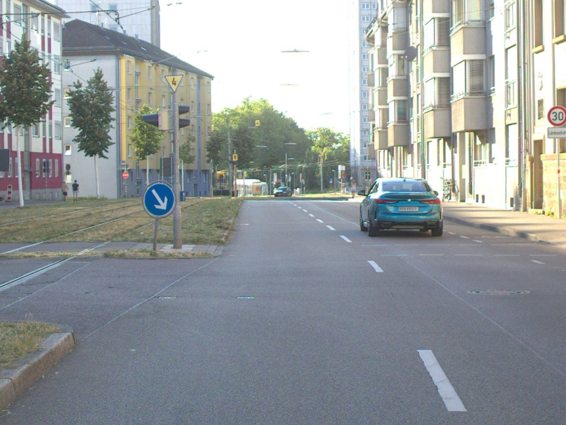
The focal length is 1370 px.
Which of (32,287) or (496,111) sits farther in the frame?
(496,111)

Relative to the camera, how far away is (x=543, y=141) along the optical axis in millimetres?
45306

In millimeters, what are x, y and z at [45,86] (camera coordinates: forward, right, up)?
(60623, -10481, 5513)

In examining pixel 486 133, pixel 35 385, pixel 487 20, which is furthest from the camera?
pixel 486 133

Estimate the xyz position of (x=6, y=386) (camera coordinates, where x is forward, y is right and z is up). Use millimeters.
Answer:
(8909, -1793, -1118)

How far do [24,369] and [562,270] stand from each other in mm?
13424

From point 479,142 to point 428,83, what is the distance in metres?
18.5

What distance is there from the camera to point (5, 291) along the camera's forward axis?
17.3 metres

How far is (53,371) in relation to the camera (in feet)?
33.4

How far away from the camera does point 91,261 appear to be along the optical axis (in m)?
22.9

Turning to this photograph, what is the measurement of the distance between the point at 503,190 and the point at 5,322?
40.8 m

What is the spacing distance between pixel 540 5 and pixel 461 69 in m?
17.6

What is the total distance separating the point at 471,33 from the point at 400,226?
2361 cm

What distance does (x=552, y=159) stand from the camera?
44.8 m

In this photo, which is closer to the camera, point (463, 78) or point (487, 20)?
point (487, 20)

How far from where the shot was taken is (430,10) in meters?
77.2

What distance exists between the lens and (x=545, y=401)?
933 cm

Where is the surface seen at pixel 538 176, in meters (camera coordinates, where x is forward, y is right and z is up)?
(45.65, 8.48, 1.17)

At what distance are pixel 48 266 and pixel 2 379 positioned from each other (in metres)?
12.6

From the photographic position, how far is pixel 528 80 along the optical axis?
46.9 metres

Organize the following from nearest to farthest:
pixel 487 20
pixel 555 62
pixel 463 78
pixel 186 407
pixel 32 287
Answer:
pixel 186 407 < pixel 32 287 < pixel 555 62 < pixel 487 20 < pixel 463 78

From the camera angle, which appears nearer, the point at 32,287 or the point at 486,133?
the point at 32,287

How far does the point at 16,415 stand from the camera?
8548mm
